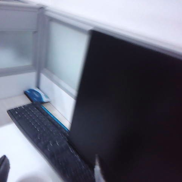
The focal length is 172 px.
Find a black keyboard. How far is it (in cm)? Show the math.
Pixel: (47, 138)
Edges: (41, 154), (64, 134)
Apparent size = √((64 − 41)² + (154 − 134)²) = 30 px
Actual size ≈ 11.1 cm
Distance from the camera = focal length × actual size / apparent size = 172 × 11.1 / 30 = 63.6 cm
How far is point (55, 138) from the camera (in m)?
0.61
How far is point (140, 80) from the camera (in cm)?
29.2
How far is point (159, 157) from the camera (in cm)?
29.5
